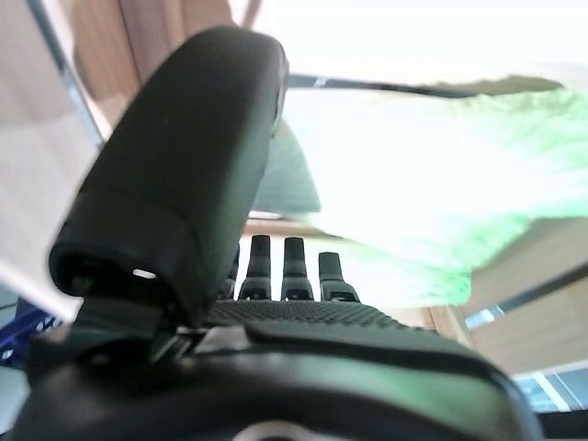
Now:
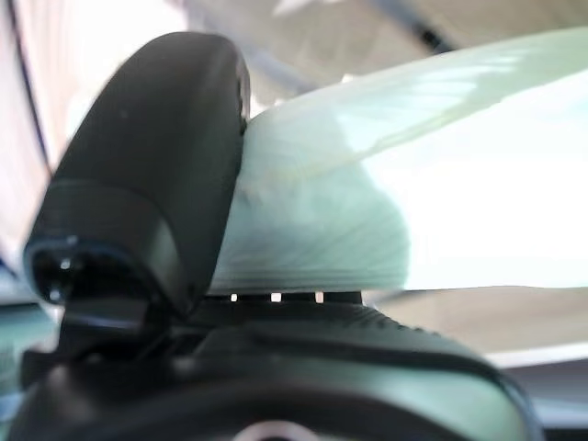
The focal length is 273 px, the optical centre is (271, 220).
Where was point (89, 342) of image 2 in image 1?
on the gripper
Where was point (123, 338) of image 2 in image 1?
on the gripper
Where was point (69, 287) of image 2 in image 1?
on the gripper
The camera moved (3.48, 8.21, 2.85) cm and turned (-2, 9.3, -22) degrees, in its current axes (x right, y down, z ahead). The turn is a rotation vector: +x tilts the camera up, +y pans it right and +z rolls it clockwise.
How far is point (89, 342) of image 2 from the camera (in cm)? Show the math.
In image 1: it moves with the camera, so can't triangulate
Depth ≈ 4.8 cm
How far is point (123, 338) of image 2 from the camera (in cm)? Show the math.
In image 1: it moves with the camera, so can't triangulate
Depth ≈ 4.8 cm
